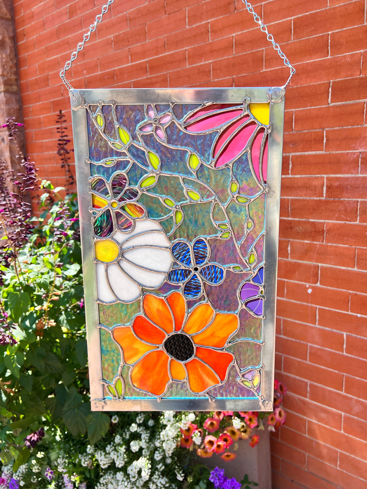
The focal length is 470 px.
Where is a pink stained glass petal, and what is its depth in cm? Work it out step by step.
Location: (214, 120)
Endpoints: (187, 130), (242, 111)
Span in the image = sqrt((242 - 187)^2 + (130 - 111)^2) = 58 px
Real span: about 7.0 cm
Depth = focal length * real span / span in the image = 470 * 7.0 / 58 = 56.7 cm
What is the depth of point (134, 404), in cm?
65.0
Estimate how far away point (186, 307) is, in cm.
62.0
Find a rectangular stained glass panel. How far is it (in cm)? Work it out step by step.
Location: (179, 244)
Endpoints: (176, 90), (184, 408)
Span in the image = sqrt((184 - 176)^2 + (408 - 90)^2) = 318 px
Real span: about 40.6 cm
Depth = focal length * real span / span in the image = 470 * 40.6 / 318 = 60.0 cm
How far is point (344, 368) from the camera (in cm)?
86.4
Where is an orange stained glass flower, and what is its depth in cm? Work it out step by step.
Location: (176, 345)
Endpoints: (118, 344), (226, 345)
Span in the image = sqrt((226 - 118)^2 + (345 - 344)^2) = 108 px
Real span: about 14.5 cm
Depth = focal length * real span / span in the image = 470 * 14.5 / 108 = 63.1 cm
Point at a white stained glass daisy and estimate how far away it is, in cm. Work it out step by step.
Location: (131, 262)
Endpoints: (98, 295), (163, 232)
Span in the image = sqrt((163 - 98)^2 + (295 - 232)^2) = 91 px
Real span: about 11.7 cm
Depth = focal length * real span / span in the image = 470 * 11.7 / 91 = 60.4 cm
